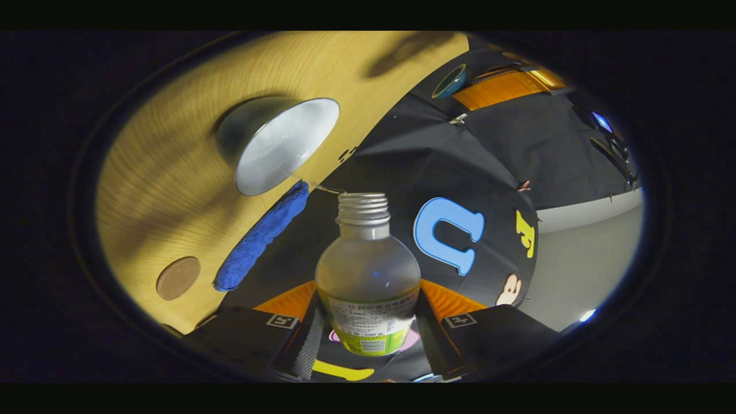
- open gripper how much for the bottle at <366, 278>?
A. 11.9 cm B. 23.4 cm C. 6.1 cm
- C
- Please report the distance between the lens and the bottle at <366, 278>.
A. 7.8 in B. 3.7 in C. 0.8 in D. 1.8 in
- B
